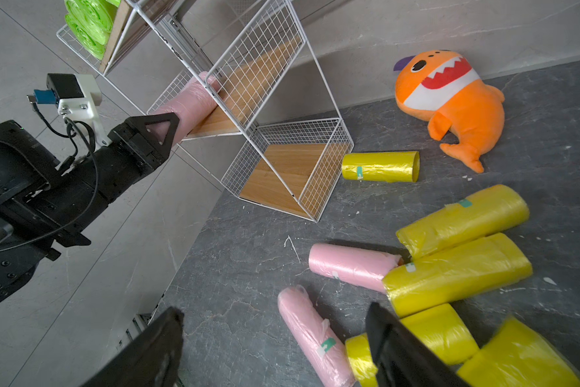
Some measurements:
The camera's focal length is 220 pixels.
is the claw on the left of the outermost pink roll at (322, 346)?
[a] Yes
[b] No
[a] Yes
Moving the outermost pink roll at (322, 346) horizontally to reach the yellow roll at (495, 209): right or left?
[a] right
[b] left
[a] right
Which direction on screen, down or up, brings the yellow roll at (495, 209) to the outermost pink roll at (322, 346)?
[a] down
[b] up
[a] down
Does moving the gripper forward 50 mm result in the fingertips stopping short of the outermost pink roll at (322, 346)?
[a] No
[b] Yes
[b] Yes
